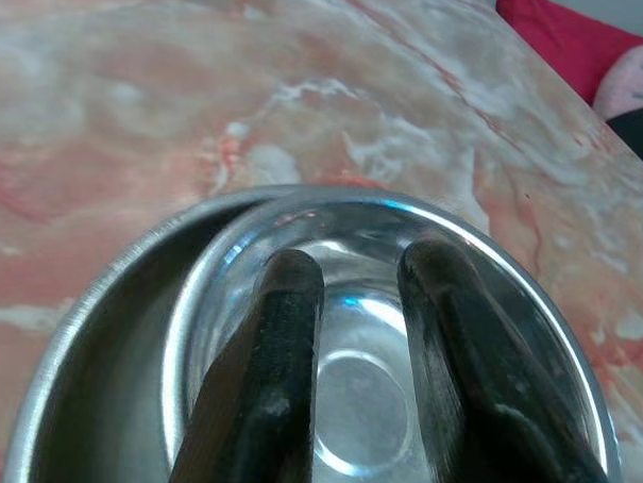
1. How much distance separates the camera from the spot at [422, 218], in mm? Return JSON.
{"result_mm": 174}
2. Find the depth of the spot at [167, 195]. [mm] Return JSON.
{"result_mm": 204}
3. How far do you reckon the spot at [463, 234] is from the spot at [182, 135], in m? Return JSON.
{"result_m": 0.155}
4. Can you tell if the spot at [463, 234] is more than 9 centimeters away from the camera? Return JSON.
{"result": true}
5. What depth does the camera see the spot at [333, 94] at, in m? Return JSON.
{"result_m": 0.301}
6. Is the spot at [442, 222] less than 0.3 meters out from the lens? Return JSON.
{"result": true}
